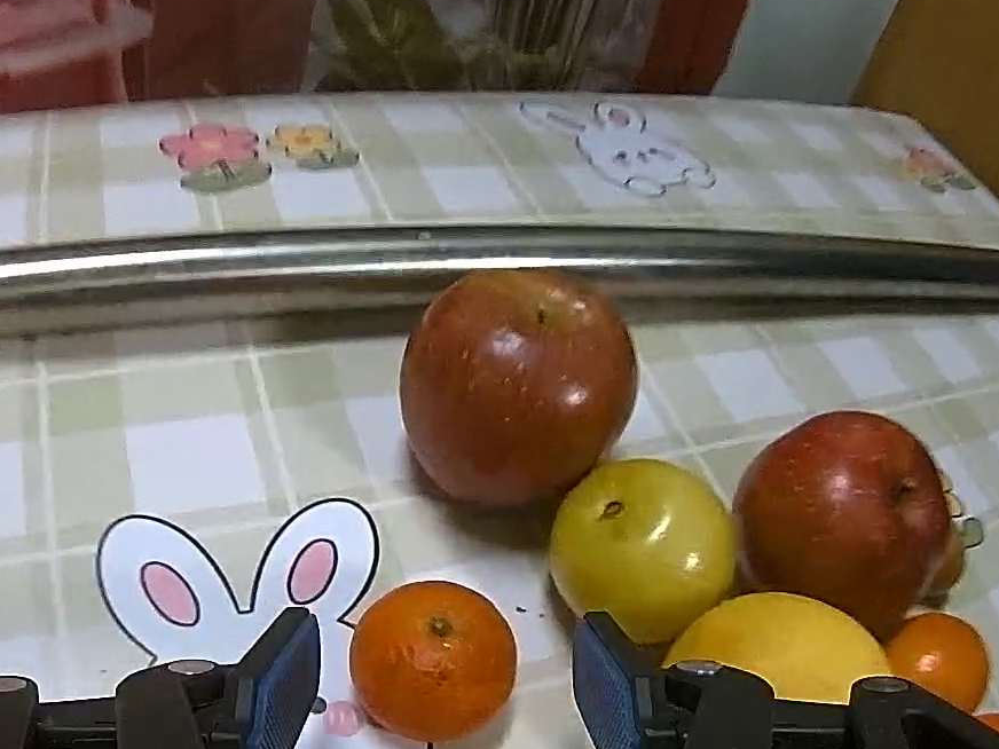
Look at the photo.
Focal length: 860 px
Which way, left or right in the image, would the yellow-green fruit at (x=638, y=551) be shoved if the small orange tangerine at (x=434, y=661) were pushed straight into it?
a. right
b. left
a.
If sunlight bounced off a mirror at the small orange tangerine at (x=434, y=661) and landed on the yellow-green fruit at (x=638, y=551), which way in the frame would the reflected light travel, left or right?
a. right
b. left
a.
